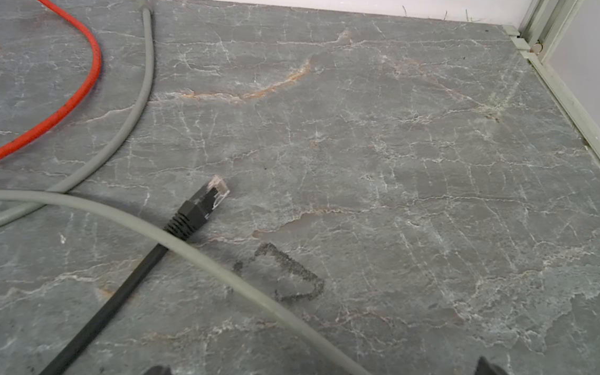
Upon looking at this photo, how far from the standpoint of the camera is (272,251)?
19.8 centimetres

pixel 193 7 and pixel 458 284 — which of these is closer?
pixel 458 284

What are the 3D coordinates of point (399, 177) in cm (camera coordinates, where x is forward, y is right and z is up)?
(23.5, 6.8, 0.6)

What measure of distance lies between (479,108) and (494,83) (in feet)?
0.143

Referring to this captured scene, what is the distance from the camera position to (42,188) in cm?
22.0

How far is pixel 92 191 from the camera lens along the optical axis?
0.219 metres

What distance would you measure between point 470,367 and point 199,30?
0.327m

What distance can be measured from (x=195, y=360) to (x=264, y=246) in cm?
6.2

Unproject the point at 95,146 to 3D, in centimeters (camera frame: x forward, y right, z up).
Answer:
(24.1, -13.2, 2.5)

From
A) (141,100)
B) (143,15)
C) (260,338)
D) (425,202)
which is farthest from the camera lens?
(143,15)

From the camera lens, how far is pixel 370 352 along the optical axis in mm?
167

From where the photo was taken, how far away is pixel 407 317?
0.177 m

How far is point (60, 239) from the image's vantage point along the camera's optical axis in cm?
19.8

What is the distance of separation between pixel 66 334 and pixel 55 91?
18.2cm

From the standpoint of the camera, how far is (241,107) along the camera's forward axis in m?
0.272

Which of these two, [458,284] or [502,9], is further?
[502,9]

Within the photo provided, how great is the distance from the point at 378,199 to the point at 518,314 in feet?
0.313

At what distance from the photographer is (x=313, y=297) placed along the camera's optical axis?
0.599ft

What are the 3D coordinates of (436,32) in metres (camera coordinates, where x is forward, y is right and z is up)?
(0.361, 0.144, 0.151)

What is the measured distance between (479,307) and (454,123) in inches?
5.61

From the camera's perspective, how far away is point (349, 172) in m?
0.235

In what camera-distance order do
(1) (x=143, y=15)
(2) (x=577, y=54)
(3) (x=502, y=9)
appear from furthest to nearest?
(3) (x=502, y=9), (2) (x=577, y=54), (1) (x=143, y=15)

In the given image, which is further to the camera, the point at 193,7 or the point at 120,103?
the point at 193,7
